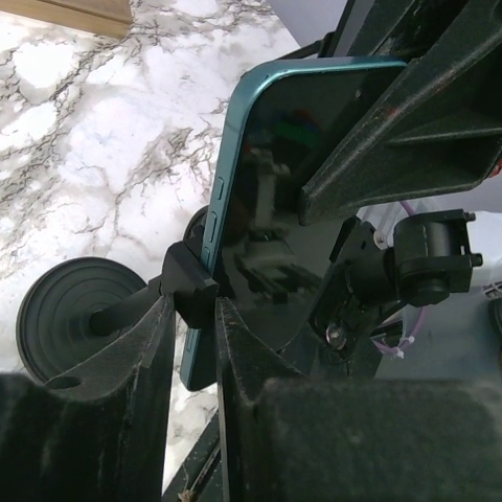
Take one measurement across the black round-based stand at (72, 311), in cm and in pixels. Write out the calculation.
Actual size ≈ 10.4 cm
Edges: (18, 351), (130, 270)
Size in pixels = √((130 − 18)² + (351 − 270)²) = 138 px
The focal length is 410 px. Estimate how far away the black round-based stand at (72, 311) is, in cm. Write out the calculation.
Depth = focal length × actual size / size in pixels = 410 × 10.4 / 138 = 30.9 cm
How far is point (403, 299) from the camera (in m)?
0.433
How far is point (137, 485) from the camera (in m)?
0.072
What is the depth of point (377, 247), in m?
0.559
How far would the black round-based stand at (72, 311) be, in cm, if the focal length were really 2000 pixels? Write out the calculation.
Depth = focal length × actual size / size in pixels = 2000 × 10.4 / 138 = 150.7 cm
